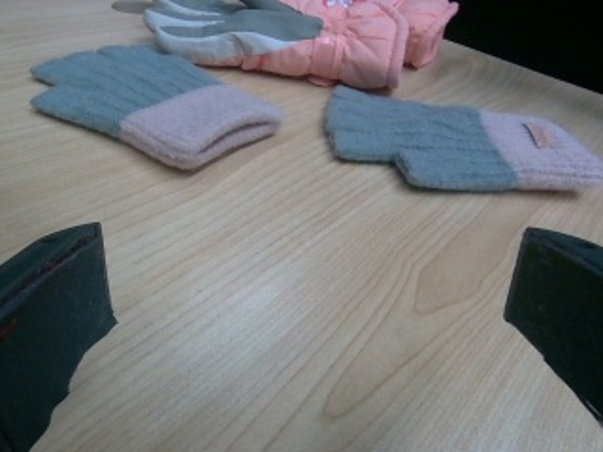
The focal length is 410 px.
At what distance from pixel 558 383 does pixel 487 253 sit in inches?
2.54

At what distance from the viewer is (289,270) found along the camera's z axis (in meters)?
0.17

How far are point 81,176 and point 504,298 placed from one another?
199 millimetres

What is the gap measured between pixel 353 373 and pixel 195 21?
28.9cm

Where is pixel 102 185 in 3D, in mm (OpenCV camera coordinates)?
(-95, -19, 187)

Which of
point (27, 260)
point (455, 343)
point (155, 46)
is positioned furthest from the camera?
point (155, 46)

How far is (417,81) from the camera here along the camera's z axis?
0.36 metres

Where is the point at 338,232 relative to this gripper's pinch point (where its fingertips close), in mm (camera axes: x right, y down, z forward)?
(16, -5, 77)

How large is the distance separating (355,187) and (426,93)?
0.537 feet

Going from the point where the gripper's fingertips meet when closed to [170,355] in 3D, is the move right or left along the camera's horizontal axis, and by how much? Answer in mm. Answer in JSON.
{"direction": "left", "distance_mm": 44}

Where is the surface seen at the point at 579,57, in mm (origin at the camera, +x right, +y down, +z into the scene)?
(286, -174, 444)

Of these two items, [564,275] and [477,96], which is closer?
[564,275]

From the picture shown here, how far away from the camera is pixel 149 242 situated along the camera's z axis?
0.17 meters

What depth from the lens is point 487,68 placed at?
0.41 m

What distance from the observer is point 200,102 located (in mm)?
231

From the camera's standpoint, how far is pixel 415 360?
147mm

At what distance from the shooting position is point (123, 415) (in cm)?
11.4

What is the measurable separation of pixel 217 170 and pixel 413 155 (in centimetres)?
11.0

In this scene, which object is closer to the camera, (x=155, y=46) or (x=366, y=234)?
(x=366, y=234)

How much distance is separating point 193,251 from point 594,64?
1.544 ft

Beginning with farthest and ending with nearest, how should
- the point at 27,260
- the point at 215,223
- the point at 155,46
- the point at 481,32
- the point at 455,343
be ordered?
the point at 481,32, the point at 155,46, the point at 215,223, the point at 455,343, the point at 27,260

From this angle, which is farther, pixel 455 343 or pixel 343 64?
pixel 343 64

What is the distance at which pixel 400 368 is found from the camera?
0.471ft

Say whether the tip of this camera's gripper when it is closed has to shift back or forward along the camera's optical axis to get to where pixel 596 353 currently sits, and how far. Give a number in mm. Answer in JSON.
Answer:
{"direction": "back", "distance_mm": 42}

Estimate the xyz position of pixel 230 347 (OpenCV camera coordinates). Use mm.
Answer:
(-24, 41, 137)

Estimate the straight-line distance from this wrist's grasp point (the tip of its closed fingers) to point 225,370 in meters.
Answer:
0.05

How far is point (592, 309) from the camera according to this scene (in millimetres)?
71
